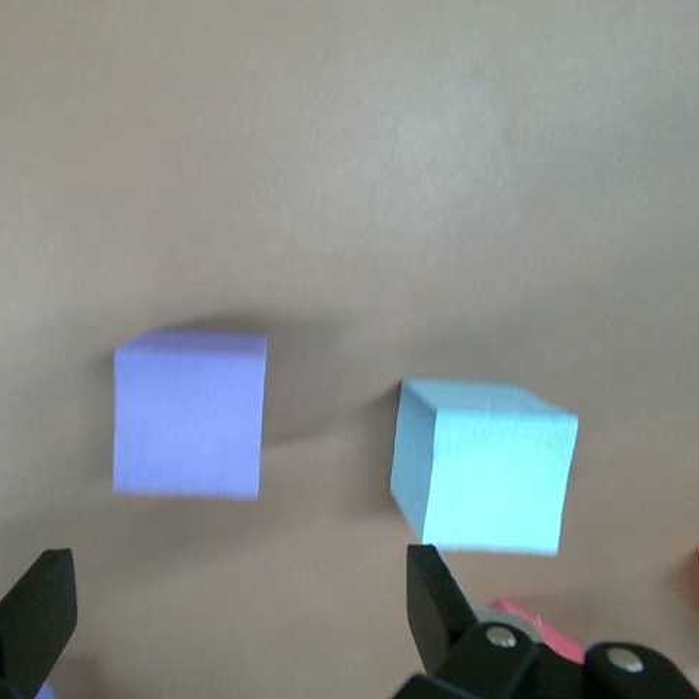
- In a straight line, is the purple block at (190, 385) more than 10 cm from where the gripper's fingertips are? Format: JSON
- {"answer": false}
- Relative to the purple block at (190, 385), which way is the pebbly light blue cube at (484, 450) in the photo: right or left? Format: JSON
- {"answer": "right"}
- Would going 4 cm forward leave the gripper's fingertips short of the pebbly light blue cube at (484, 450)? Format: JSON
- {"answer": true}
